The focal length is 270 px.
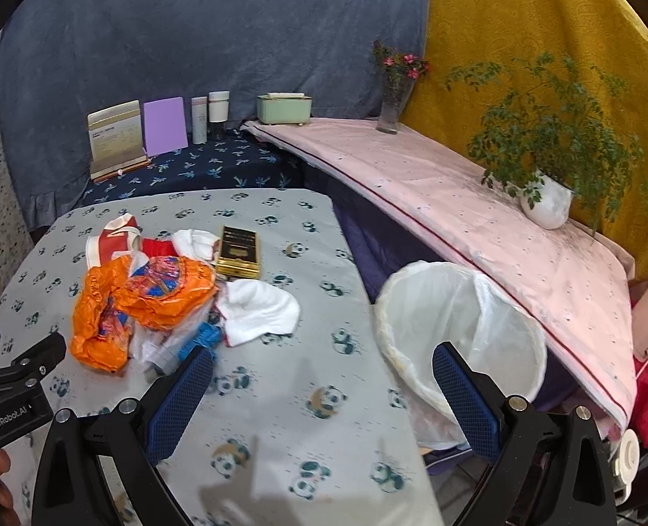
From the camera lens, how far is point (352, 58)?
0.95m

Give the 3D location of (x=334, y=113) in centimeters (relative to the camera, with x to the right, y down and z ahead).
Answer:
(4.9, -70.3, 113.9)

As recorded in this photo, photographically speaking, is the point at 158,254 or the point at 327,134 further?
the point at 327,134

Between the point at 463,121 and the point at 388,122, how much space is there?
0.33 m

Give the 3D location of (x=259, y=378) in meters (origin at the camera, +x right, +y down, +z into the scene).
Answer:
(-0.061, 0.110, 0.238)

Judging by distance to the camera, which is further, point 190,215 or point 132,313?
point 190,215

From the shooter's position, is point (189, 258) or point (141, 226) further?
point (141, 226)

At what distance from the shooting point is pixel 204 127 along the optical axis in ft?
2.92

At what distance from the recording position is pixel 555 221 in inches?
20.73

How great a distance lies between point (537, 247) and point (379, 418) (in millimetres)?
522

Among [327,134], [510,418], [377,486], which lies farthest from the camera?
[327,134]

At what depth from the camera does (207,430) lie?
0.619ft

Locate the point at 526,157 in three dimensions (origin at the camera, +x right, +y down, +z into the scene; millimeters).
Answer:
(582, -312, 579)

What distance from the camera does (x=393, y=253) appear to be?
0.73 m

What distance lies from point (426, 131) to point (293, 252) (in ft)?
3.47

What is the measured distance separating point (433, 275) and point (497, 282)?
0.11 meters

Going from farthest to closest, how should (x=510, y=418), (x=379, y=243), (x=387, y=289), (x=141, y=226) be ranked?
1. (x=379, y=243)
2. (x=141, y=226)
3. (x=387, y=289)
4. (x=510, y=418)

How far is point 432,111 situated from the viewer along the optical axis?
1.01 meters

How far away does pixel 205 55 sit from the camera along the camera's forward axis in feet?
2.35

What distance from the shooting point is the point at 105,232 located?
13.53 inches

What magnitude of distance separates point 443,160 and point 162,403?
3.258 feet

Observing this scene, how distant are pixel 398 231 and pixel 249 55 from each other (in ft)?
2.86

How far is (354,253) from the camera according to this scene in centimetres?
86.6
